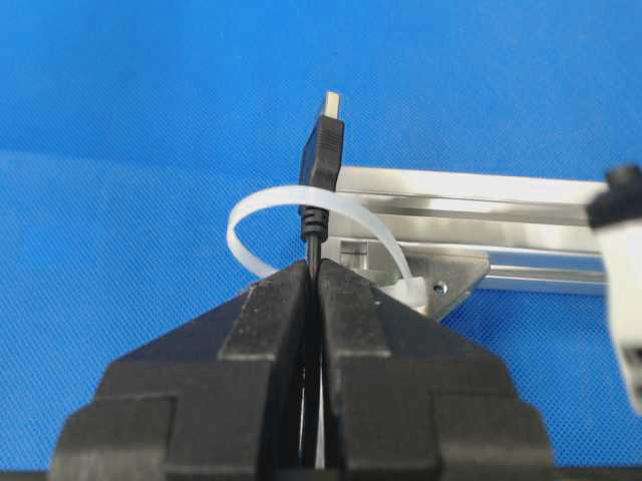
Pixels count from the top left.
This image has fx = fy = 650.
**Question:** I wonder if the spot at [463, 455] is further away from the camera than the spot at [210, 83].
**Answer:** no

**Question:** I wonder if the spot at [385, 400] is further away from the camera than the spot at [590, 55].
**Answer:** no

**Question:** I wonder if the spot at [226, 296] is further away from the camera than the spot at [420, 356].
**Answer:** yes

